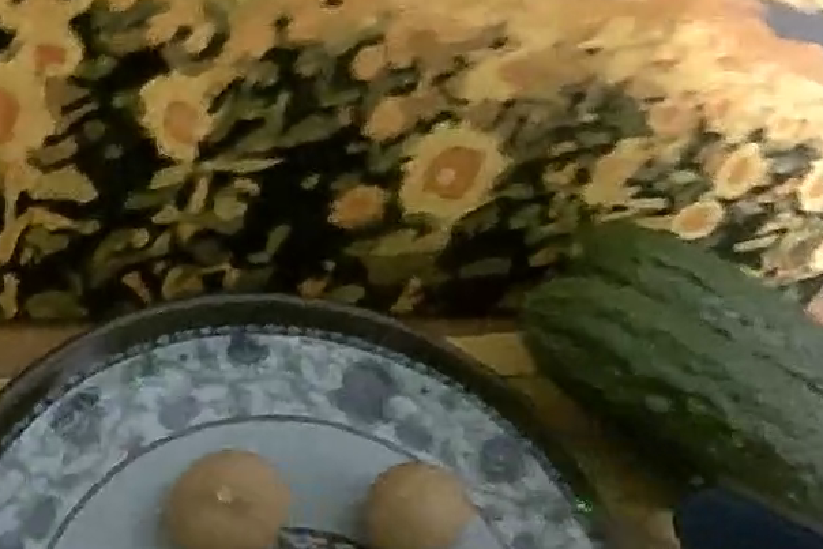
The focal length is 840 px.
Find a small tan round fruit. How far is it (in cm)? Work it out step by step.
Pixel: (228, 510)
Edges: (174, 482), (279, 535)
Span in pixels = sqrt((279 - 174)^2 + (535 - 482)^2) = 118 px
True span: about 2.4 cm
Distance from the camera = focal length * true span / span in pixels = 840 * 2.4 / 118 = 17.1 cm
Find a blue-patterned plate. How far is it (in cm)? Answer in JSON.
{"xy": [38, 516], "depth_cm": 16.6}
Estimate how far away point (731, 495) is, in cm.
15.7
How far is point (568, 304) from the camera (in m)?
0.20
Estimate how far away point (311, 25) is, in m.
0.16
